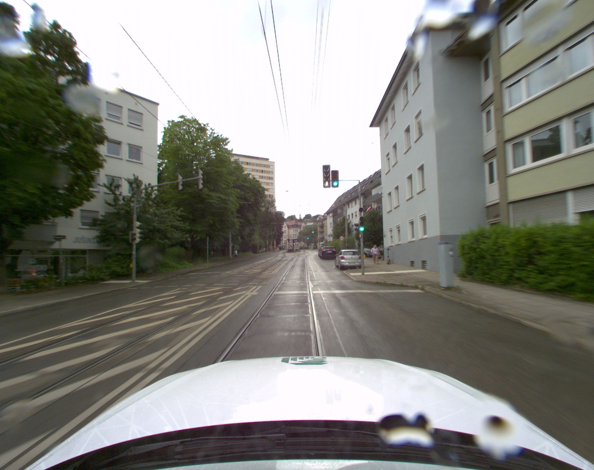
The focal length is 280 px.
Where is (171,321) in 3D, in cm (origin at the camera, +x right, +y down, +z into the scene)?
(-307, 211, 671)

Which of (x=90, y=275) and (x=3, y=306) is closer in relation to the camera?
(x=3, y=306)

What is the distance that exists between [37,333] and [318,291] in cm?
811

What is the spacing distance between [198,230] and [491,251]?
29.0 m

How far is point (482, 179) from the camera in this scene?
14.9 metres

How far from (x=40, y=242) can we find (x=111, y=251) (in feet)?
11.9

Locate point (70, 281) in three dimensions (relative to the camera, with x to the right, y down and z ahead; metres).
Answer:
(-13.25, 2.76, 16.25)

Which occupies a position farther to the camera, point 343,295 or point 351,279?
point 351,279

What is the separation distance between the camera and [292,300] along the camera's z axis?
29.2 ft

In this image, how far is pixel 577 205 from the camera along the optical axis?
10.0m

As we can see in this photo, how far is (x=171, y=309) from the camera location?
8307 mm

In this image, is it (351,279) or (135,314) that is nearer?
(135,314)

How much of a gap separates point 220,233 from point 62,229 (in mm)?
16481

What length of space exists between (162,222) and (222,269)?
7051 millimetres

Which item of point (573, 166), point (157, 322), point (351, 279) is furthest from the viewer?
point (351, 279)

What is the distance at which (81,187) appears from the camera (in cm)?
1477

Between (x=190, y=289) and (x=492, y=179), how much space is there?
1631cm

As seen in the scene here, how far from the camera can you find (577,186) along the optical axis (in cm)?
995

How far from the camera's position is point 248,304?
27.9 feet

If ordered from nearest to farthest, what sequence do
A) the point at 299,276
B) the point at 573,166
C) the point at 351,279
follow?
the point at 573,166 → the point at 351,279 → the point at 299,276

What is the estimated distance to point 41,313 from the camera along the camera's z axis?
8814 millimetres

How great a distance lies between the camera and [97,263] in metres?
20.5

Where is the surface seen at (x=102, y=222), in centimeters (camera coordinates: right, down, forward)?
(-1406, -82, 2033)
